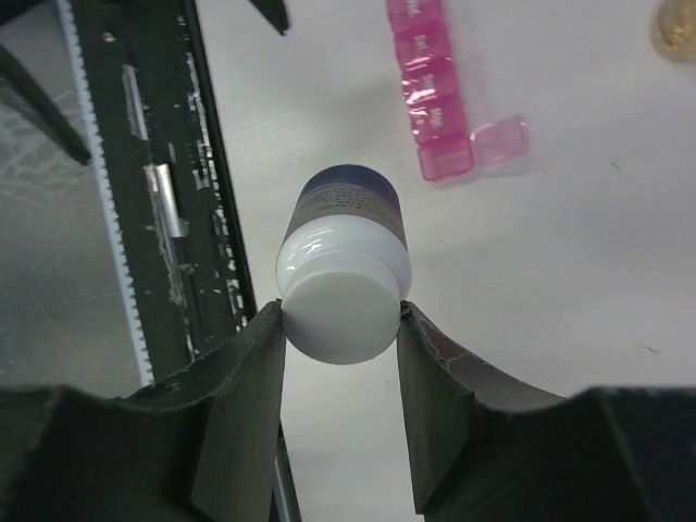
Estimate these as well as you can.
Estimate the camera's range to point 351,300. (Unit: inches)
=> 5.1
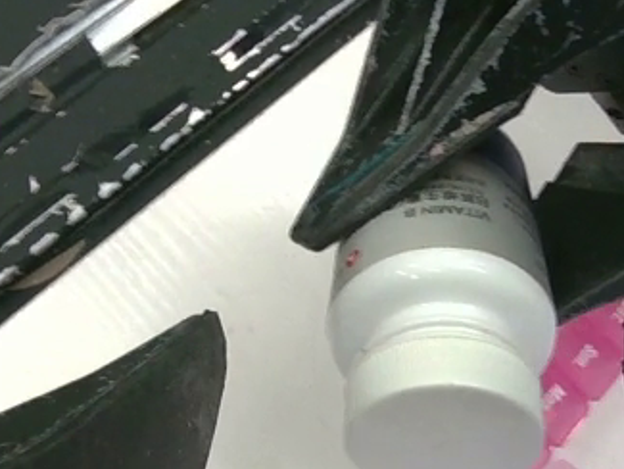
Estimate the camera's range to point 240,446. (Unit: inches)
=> 13.0
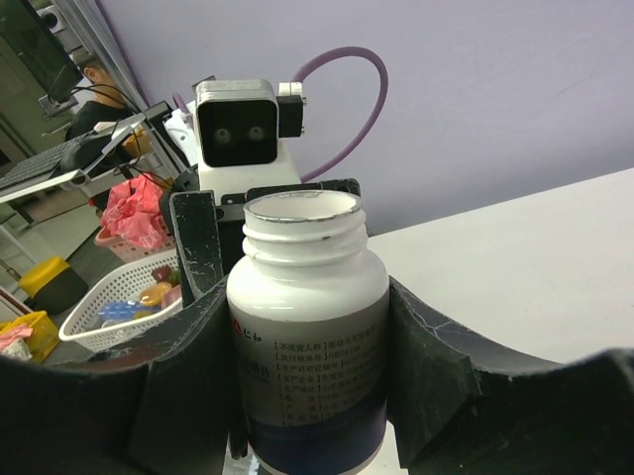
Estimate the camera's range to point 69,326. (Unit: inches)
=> 32.6
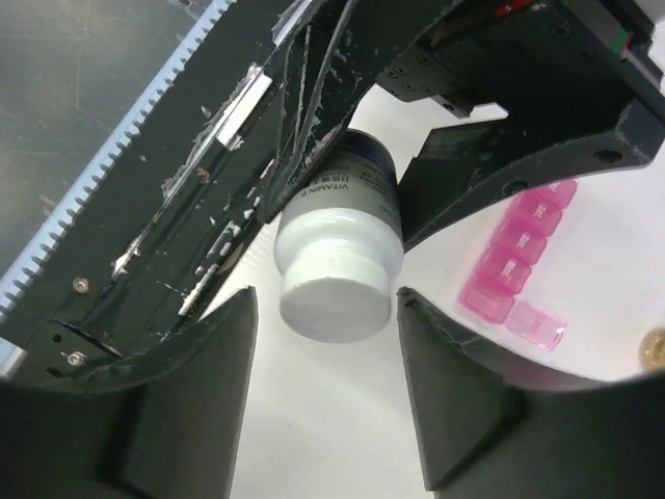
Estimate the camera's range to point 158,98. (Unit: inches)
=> 12.8
